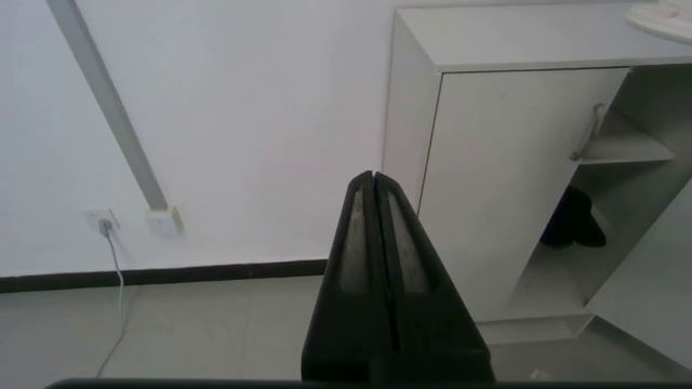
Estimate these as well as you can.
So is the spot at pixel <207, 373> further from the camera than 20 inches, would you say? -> yes
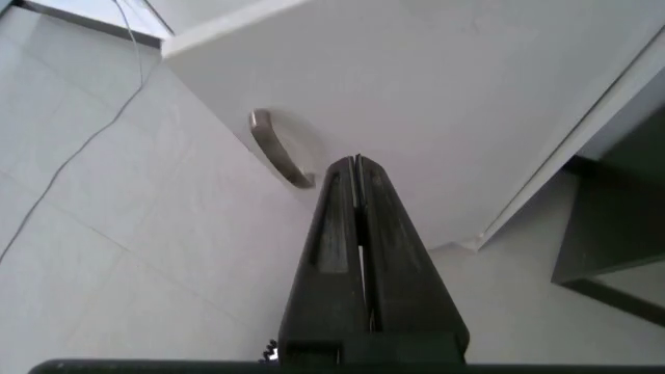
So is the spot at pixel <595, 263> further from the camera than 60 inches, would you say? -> no
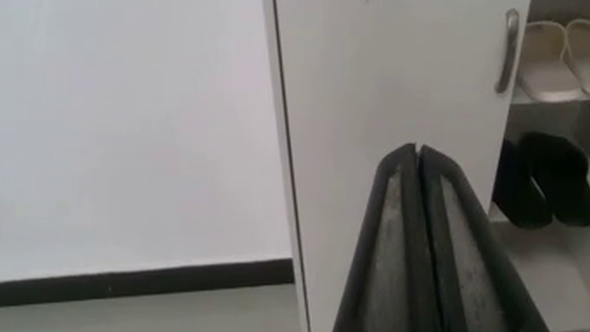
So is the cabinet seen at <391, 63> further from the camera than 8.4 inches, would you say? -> yes
